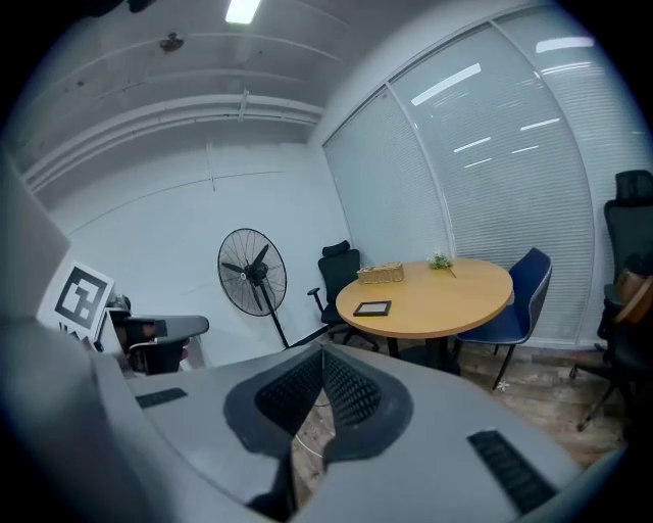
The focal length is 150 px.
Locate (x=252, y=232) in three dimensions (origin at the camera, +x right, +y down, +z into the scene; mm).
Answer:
(-586, -254, 1130)

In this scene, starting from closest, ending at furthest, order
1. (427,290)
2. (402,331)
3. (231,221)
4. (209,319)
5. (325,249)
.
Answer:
(402,331), (427,290), (209,319), (231,221), (325,249)

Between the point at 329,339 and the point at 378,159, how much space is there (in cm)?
196.0

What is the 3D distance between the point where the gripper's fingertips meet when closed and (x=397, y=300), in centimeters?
66.0

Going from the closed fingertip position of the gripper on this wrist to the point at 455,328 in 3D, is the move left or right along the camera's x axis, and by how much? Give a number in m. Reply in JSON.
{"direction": "right", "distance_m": 0.387}

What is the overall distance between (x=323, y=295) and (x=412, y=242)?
116.7cm

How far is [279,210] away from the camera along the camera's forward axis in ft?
5.399

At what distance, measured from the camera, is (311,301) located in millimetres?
1804

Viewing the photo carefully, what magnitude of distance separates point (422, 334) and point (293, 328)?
4.999ft

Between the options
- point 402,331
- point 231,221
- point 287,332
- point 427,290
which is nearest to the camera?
point 402,331

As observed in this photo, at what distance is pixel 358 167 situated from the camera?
4.699ft

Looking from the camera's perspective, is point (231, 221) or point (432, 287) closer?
point (432, 287)

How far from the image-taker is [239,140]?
4.607ft

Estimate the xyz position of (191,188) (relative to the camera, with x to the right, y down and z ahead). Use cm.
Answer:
(-137.0, -77.0, 116.3)

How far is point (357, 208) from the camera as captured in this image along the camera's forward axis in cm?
162.9

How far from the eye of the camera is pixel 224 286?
1.274 meters

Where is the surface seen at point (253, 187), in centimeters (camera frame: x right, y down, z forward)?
(-81.2, -85.2, 150.4)

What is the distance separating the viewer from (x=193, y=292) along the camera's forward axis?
1.166 meters

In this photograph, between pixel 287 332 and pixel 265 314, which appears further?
pixel 287 332

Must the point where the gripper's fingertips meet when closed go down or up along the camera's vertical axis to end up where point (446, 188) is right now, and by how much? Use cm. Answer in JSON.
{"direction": "up", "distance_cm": 60.9}

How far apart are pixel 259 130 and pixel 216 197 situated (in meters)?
1.113

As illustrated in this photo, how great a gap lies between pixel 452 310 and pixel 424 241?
883 millimetres

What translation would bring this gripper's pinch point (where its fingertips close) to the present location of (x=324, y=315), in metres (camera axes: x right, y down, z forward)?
(-0.014, 0.410, 1.269)

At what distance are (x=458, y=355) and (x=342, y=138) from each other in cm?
223.8

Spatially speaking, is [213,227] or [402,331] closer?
[402,331]

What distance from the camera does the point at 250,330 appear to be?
55.77 inches

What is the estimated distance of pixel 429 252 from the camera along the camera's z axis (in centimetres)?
115.8
